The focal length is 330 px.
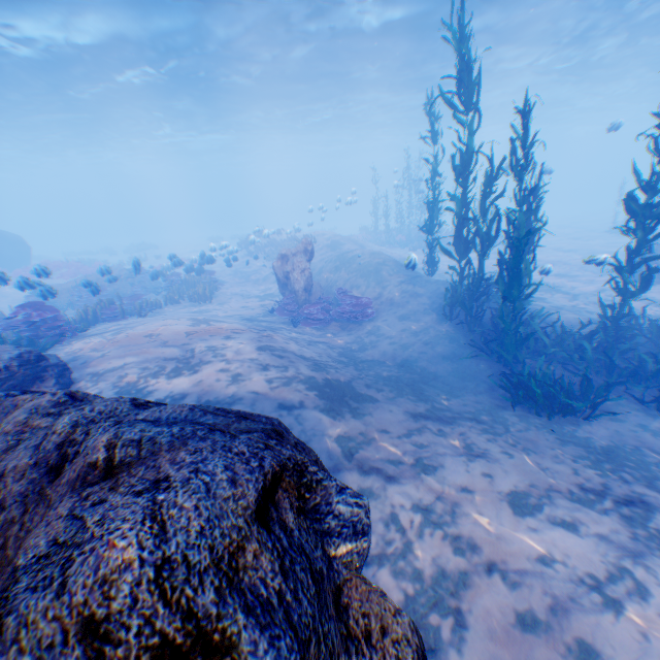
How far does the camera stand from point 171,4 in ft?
46.9

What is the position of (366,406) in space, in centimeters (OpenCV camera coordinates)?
(63, 133, 572)

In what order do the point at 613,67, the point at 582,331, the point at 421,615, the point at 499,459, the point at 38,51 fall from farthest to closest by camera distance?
the point at 613,67
the point at 38,51
the point at 582,331
the point at 499,459
the point at 421,615

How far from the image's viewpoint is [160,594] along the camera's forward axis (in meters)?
0.77

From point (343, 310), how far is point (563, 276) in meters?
11.9

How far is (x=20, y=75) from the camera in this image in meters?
20.1

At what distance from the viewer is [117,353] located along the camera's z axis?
720 centimetres

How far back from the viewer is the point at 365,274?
45.5 ft

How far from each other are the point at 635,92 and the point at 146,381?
53.4 meters

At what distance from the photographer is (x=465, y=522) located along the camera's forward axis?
3705 mm

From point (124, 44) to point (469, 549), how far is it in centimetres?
2541

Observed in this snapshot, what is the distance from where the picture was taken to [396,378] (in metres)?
7.96

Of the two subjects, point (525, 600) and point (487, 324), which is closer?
point (525, 600)

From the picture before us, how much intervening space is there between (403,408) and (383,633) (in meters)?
4.96

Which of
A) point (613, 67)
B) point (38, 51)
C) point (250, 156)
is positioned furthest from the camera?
point (250, 156)

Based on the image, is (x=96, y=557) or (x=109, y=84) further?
(x=109, y=84)

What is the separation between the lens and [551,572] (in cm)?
317

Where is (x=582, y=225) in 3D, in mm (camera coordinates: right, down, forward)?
(26503, -11002, 34688)

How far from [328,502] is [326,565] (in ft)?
0.75

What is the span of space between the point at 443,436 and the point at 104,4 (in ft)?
69.1

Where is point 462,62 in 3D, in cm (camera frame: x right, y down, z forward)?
(316, -639, 788)

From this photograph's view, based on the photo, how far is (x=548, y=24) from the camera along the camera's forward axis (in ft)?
61.1

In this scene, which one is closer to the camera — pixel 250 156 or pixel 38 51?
pixel 38 51
